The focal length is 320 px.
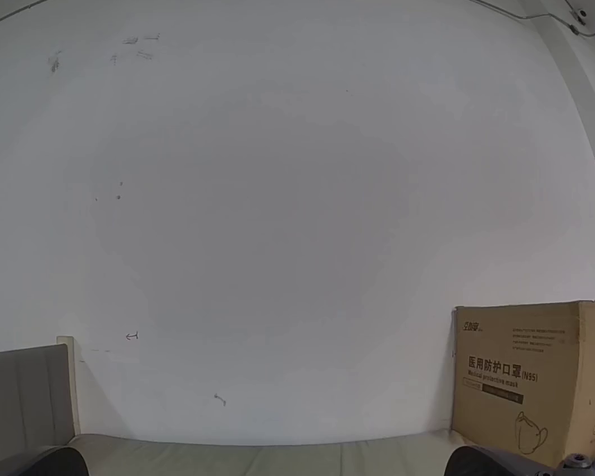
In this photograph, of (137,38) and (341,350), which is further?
(137,38)

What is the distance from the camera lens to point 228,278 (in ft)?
3.664

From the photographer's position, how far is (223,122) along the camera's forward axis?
1265 millimetres

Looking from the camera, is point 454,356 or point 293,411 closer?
point 293,411

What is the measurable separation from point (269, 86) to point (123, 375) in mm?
1340

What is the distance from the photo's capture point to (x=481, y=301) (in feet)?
3.971

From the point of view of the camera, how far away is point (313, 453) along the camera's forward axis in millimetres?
889

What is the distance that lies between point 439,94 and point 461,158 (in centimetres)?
35.9

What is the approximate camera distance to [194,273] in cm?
110.7

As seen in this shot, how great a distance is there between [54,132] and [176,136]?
650mm

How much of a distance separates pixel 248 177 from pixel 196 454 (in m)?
1.020

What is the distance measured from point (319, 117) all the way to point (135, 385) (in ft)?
4.274

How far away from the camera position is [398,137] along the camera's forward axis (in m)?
1.335

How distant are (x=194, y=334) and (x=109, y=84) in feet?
4.122

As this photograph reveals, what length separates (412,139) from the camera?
134.3 cm

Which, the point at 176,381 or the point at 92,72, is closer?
the point at 176,381

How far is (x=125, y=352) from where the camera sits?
39.52 inches

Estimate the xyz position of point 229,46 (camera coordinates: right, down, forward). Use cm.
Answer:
(-30.2, -95.3, 137.8)

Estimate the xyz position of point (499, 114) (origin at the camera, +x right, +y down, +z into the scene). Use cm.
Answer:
(109.5, -70.7, 146.3)

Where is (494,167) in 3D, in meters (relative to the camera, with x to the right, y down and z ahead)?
(0.958, -0.377, 1.371)

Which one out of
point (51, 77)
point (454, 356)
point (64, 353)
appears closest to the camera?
point (64, 353)

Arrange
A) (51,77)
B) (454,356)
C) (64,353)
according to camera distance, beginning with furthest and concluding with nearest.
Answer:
1. (51,77)
2. (454,356)
3. (64,353)

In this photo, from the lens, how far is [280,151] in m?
1.257
